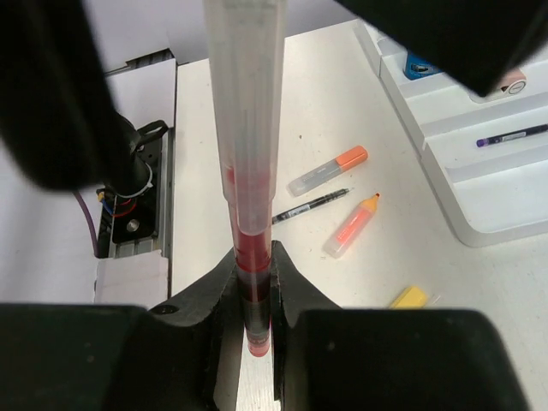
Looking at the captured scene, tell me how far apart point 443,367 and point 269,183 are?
0.149ft

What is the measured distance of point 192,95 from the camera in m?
0.617

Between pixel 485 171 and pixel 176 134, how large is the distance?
1.541ft

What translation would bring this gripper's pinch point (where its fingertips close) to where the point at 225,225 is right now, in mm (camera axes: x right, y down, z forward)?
(-62, 5, 323)

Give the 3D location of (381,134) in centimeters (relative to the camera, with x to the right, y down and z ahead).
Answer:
(15.7, -11.2, 49.1)

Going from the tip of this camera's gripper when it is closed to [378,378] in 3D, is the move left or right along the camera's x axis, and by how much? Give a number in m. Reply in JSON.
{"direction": "right", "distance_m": 0.016}

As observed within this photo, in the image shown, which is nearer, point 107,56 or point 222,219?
point 222,219

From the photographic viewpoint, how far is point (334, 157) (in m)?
0.489

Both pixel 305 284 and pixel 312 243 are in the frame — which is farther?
pixel 312 243

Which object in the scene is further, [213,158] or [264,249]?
[213,158]

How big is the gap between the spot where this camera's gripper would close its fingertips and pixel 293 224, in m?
0.304

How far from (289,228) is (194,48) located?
0.471 metres

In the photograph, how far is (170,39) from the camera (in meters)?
0.668

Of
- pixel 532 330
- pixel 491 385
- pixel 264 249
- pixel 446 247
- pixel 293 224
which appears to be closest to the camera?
pixel 491 385

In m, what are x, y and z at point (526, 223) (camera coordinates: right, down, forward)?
(0.295, 0.015, 0.389)

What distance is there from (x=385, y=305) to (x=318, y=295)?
327mm

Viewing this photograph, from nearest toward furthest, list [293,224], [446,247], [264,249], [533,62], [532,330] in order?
[264,249] → [532,330] → [446,247] → [293,224] → [533,62]

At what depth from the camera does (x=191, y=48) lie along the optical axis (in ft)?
2.266

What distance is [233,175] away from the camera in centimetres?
6.5

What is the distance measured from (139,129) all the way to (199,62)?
19.9 centimetres

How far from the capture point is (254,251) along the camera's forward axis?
0.275ft

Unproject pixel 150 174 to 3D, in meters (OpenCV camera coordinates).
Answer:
(-0.193, -0.056, 0.521)

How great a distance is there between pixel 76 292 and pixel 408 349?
541 mm

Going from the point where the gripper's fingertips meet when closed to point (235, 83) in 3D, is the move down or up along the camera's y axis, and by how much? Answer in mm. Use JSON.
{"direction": "up", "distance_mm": 36}

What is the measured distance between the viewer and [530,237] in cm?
38.2

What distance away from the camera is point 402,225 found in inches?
16.55

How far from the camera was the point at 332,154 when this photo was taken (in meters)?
0.492
